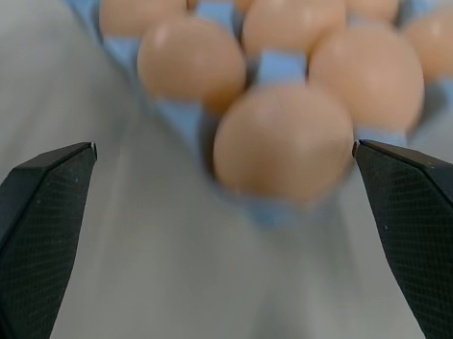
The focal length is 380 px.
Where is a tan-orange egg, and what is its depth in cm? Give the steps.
Location: (284, 139)
Opposite edges: (219, 127), (350, 154)
Size in the image = √((350 − 219)² + (154 − 127)²) = 134 px
Physical size ≈ 3.8 cm
Distance = focal length × physical size / size in the image = 380 × 3.8 / 134 = 10.8 cm
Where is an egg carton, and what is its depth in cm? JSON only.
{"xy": [446, 95], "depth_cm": 13.8}
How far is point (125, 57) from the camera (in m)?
0.160
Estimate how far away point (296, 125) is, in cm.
10.1
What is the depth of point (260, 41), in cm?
14.8
